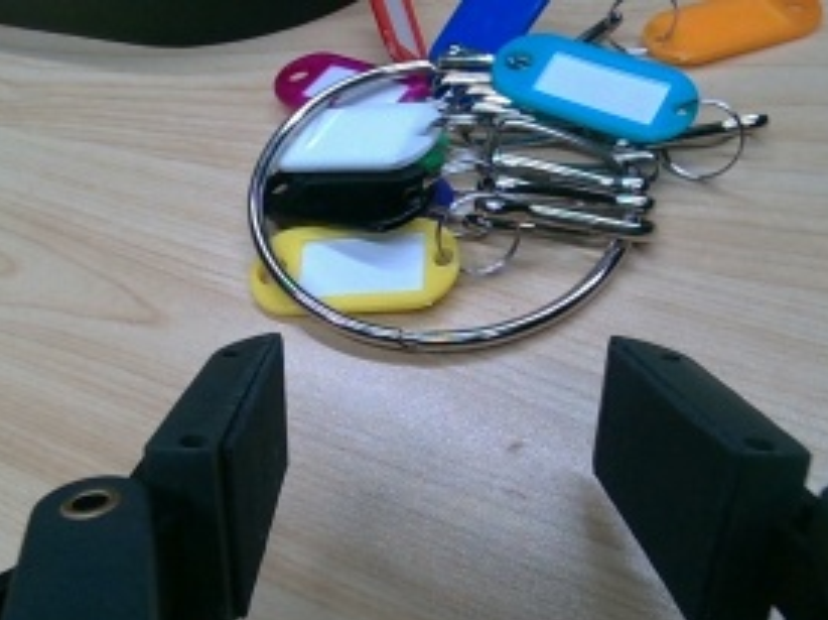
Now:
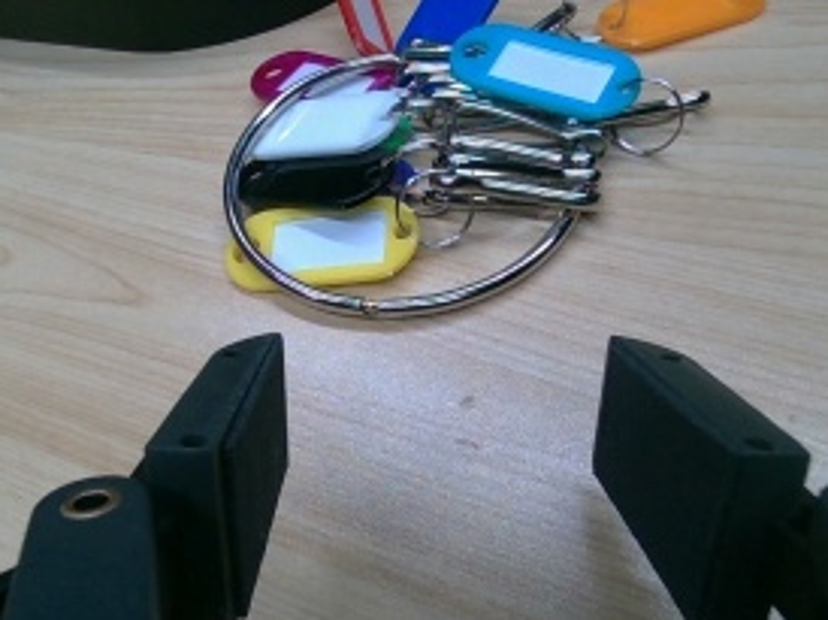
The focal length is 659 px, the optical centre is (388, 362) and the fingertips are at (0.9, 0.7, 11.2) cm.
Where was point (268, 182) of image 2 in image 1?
[296, 197]
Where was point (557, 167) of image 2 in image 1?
[606, 192]
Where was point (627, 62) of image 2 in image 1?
[683, 81]
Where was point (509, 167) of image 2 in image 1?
[556, 192]
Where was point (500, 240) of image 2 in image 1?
[545, 268]
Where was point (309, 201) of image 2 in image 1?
[342, 220]
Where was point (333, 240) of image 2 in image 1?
[367, 264]
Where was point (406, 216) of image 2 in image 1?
[447, 241]
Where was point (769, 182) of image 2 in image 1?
out of view
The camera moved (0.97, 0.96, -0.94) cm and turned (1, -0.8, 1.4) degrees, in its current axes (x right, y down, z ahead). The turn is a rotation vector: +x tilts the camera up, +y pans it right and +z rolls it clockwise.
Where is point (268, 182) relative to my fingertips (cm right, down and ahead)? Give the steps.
Same point in image 1: (296, 197)
Lens distortion: small
With the camera's turn undone = (296, 197) rotated by (-1, 0.8, -1.4) degrees = (302, 212)
Disparity in x = 302 - 268 = 34 px
Pixels from centre = 302 - 388 = -86 px
Depth = (focal length * move right - pixels from centre * move ahead) / disparity = (659 * 0.97 - (-86) * (-0.94)) / 34 = (639.23 - 80.84) / 34 = 558.39 / 34 = 16.4 cm
Right of the camera = (x - centre x) * depth / focal length = (268 - 388) * 16.4 / 659 = -3.0 cm
Down from the camera = (y - centre y) * depth / focal length = (182 - 362) * 16.4 / 659 = -4.5 cm
Offset = (right, down, depth) - fingertips = (-3.0, -4.5, 16.4) - (0.9, 0.7, 11.2) = (-3.9, -5.2, 5.2) cm
Between the fingers? no
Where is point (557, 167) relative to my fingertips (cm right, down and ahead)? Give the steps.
Same point in image 1: (606, 192)
Lens distortion: small
With the camera's turn undone = (606, 192) rotated by (-1, 0.8, -1.4) degrees = (611, 198)
Disparity in x = 611 - 557 = 54 px
Pixels from centre = 611 - 388 = 223 px
Depth = (focal length * move right - pixels from centre * move ahead) / disparity = (659 * 0.97 - 223 * (-0.94)) / 54 = (639.23 - (-209.62)) / 54 = 848.85 / 54 = 15.7 cm
Right of the camera = (x - centre x) * depth / focal length = (557 - 388) * 15.7 / 659 = 4.0 cm
Down from the camera = (y - centre y) * depth / focal length = (167 - 362) * 15.7 / 659 = -4.6 cm
Offset = (right, down, depth) - fingertips = (4.0, -4.6, 15.7) - (0.9, 0.7, 11.2) = (3.1, -5.3, 4.5) cm
Between the fingers? no
